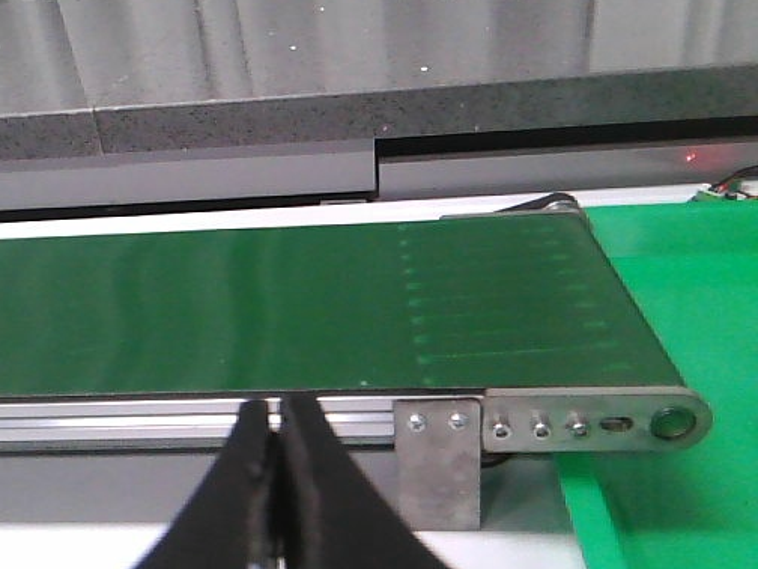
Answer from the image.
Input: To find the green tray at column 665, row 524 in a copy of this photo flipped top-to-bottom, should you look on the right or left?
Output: right
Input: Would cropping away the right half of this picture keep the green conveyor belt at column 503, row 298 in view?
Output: no
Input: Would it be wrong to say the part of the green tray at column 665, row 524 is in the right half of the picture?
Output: no
